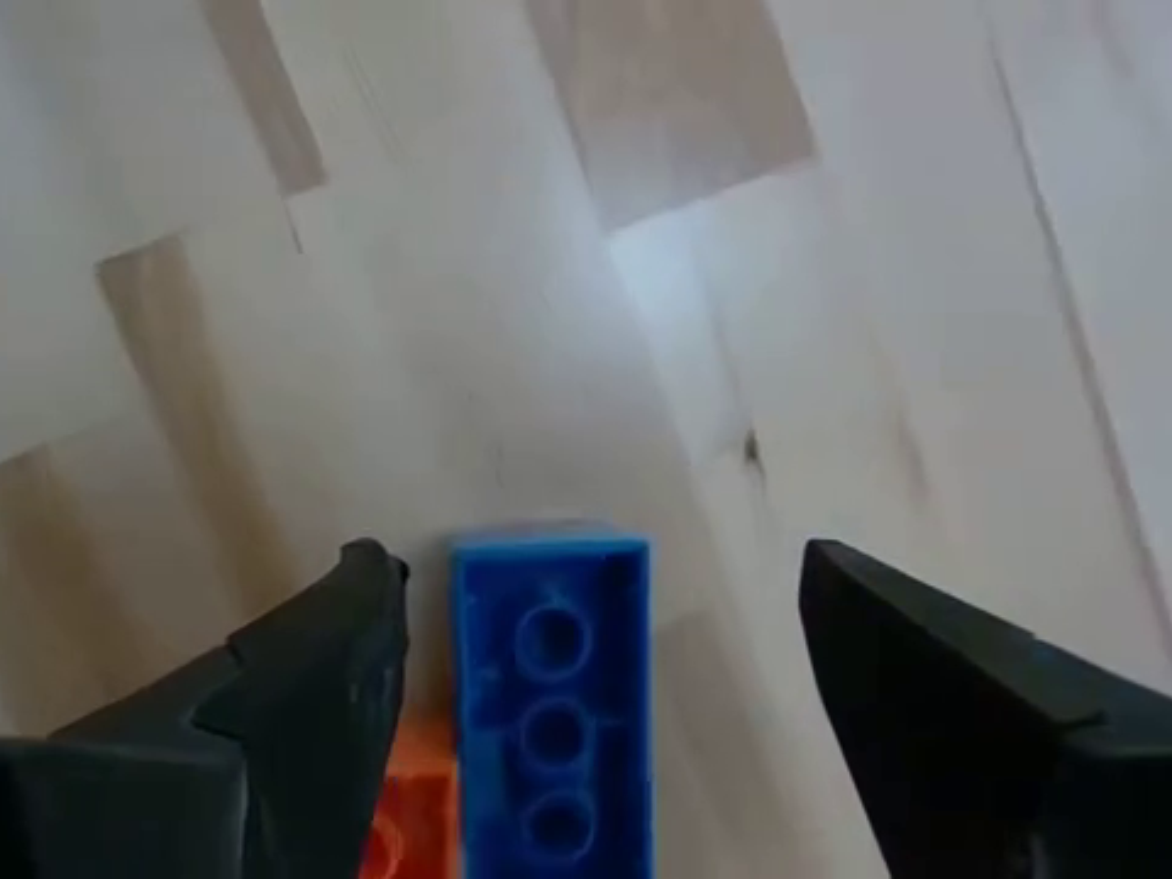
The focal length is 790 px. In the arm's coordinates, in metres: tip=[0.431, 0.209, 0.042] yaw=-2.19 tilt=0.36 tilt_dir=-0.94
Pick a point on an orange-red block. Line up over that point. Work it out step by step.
Orange-red block: at (406, 819)
Going straight down, the gripper lands at: (575, 555)
Gap right in the picture ≈ -0.027 m
Gap up in the picture ≈ -0.041 m
Picture right, in the arm's axes = (cos(yaw), sin(yaw)) = (cos(-2.19), sin(-2.19)) = (-0.580, -0.814)
Picture up, in the arm's axes = (-sin(yaw), cos(yaw)) = (0.814, -0.580)
Move = gap right × picture right + gap up × picture up = -0.027 × (-0.580, -0.814) + (-0.041) × (0.814, -0.580) = (-0.018, 0.046) m
New position = tip + move = (0.431, 0.209) + (-0.018, 0.046) = (0.413, 0.255) m
Length of the move = √((-0.018)² + 0.046²) = 0.049 m
Lined up before the move (within 0.02 m)? 0.049 ≥ 0.02, so no
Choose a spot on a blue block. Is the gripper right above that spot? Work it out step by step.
Blue block: at (553, 697)
Going straight down, the gripper lands at: (575, 555)
Gap right in the picture ≈ -0.004 m
Gap up in the picture ≈ -0.022 m
Picture right, in the arm's axes = (cos(yaw), sin(yaw)) = (cos(-2.19), sin(-2.19)) = (-0.580, -0.814)
Picture up, in the arm's axes = (-sin(yaw), cos(yaw)) = (0.814, -0.580)
Move = gap right × picture right + gap up × picture up = -0.004 × (-0.580, -0.814) + (-0.022) × (0.814, -0.580) = (-0.016, 0.016) m
New position = tip + move = (0.431, 0.209) + (-0.016, 0.016) = (0.415, 0.225) m
Length of the move = √((-0.016)² + 0.016²) = 0.023 m
Lined up (within 0.02 m)? 0.023 ≥ 0.02, so no
